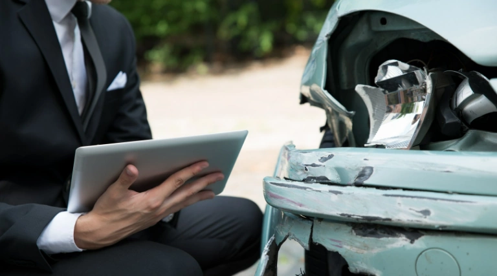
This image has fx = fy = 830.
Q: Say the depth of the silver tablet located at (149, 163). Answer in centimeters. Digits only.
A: 109.5
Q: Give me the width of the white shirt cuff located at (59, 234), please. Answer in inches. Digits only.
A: 2.6
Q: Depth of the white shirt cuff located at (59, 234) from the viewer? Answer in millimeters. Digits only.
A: 1121
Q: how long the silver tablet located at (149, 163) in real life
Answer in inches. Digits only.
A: 9.0
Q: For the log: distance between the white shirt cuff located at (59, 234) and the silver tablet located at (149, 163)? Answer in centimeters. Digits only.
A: 15.9
